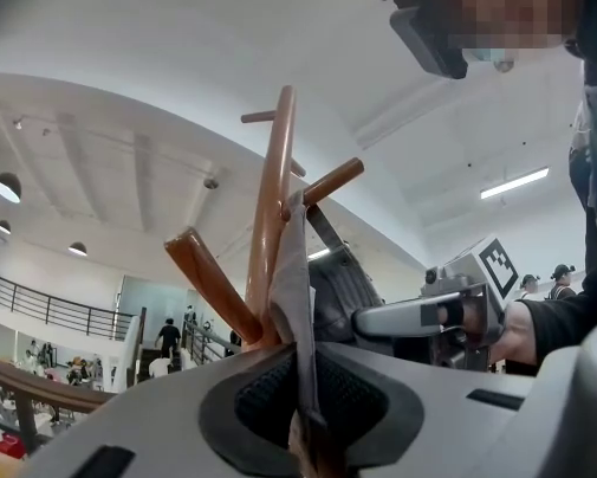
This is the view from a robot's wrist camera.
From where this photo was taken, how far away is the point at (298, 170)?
Approx. 274 millimetres.
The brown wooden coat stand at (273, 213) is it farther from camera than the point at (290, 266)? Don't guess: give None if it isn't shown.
Yes.
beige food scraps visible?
No.
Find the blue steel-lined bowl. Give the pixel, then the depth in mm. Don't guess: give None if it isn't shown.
None
